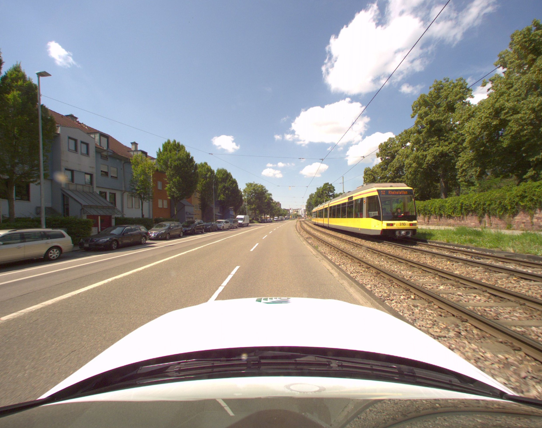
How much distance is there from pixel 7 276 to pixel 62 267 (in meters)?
1.28

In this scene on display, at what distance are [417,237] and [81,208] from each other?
24.0 m

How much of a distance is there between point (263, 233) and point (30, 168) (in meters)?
17.3

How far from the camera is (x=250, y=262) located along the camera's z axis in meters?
7.39

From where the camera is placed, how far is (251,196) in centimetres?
7849

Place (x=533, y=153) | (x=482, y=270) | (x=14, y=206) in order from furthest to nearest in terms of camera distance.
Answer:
(x=533, y=153) > (x=14, y=206) > (x=482, y=270)

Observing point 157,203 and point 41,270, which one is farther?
point 157,203

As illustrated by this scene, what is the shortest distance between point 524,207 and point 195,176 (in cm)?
3252

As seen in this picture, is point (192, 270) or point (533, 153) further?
point (533, 153)

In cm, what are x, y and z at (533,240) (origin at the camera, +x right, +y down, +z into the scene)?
(973, 98, 792)

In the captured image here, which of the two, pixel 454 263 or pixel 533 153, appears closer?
pixel 454 263

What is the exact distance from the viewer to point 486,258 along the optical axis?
7.50m

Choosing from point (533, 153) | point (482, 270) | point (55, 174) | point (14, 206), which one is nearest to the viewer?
point (482, 270)

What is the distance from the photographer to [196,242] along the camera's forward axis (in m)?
15.3

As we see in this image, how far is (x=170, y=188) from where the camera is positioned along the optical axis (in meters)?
30.3

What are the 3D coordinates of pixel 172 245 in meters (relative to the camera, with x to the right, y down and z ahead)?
(-6.55, 2.05, 14.09)

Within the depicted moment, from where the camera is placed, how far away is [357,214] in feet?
47.6

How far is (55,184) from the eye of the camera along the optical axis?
56.4 feet

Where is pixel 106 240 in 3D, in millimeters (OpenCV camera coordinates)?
(-9922, 1557, 12787)

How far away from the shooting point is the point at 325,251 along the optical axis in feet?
31.0

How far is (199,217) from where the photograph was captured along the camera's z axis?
44486 millimetres

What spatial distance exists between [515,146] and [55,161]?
127 ft

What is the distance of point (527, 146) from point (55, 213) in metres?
37.4
